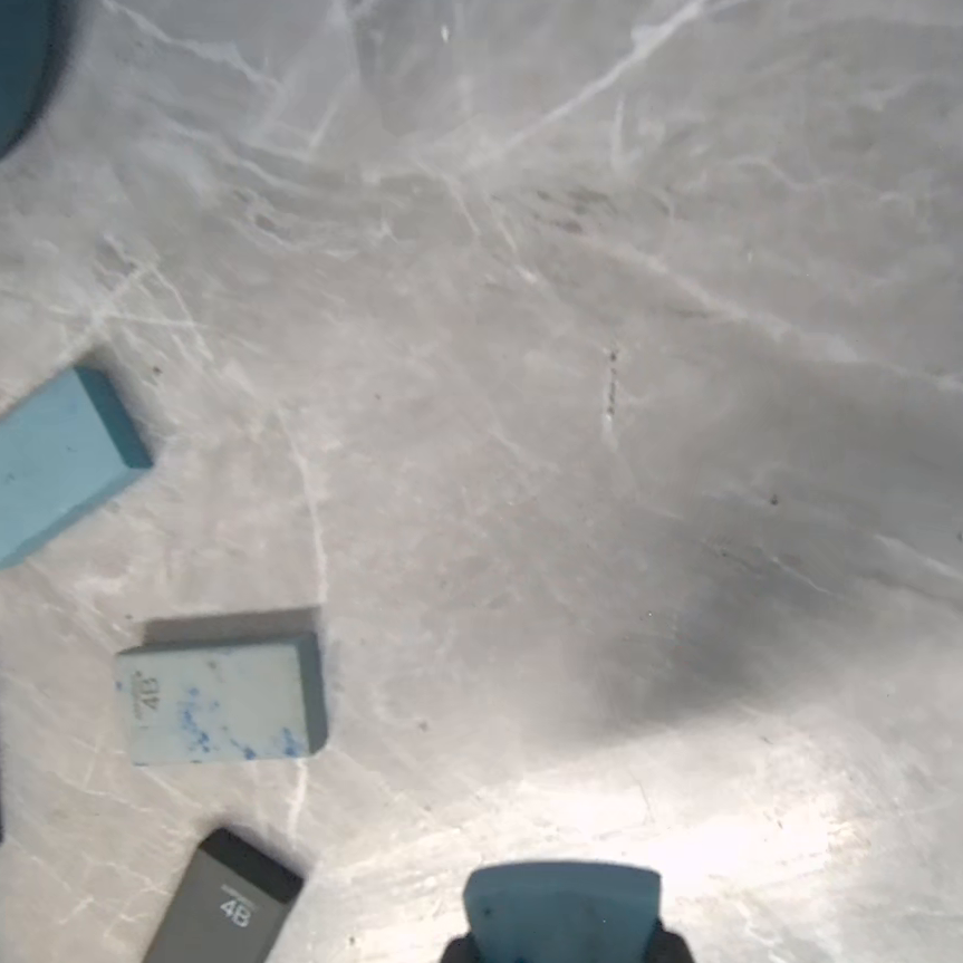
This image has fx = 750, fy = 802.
Q1. hey, quick one: which side does the blue speckled eraser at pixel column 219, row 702 need to scoot toward to be centred horizontally in the picture?
A1. right

Q2. Is the blue speckled eraser under 0.45 inches wide? Answer yes or no.
A2. No

